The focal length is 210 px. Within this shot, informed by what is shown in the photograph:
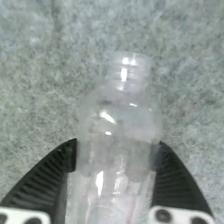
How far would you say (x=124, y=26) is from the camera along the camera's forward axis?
10.4 centimetres

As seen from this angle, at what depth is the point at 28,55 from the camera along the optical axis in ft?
0.360

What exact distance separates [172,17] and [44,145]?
0.103 meters

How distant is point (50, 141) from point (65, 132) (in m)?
0.012

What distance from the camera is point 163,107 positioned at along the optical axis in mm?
122

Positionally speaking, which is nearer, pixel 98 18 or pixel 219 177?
pixel 98 18

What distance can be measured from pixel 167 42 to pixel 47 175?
0.281 feet

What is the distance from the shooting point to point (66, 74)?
0.375 ft

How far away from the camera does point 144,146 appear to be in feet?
0.404

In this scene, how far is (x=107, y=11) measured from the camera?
3.98 inches

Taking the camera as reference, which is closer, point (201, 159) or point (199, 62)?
point (199, 62)

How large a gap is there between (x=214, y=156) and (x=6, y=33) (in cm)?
14.1

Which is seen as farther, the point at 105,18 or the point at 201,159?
the point at 201,159

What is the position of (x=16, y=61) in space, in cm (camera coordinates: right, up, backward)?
(-5.1, 2.7, -11.1)

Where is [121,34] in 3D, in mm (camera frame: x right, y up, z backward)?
(5, 38, -105)

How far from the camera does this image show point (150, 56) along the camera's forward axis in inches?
4.31

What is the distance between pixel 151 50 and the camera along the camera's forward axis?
10.8 centimetres

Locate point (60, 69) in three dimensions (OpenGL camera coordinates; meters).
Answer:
(-0.028, 0.023, -0.113)

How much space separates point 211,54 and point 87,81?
6.6 cm

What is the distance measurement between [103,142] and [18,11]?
0.080 metres

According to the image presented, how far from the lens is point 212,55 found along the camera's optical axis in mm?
109
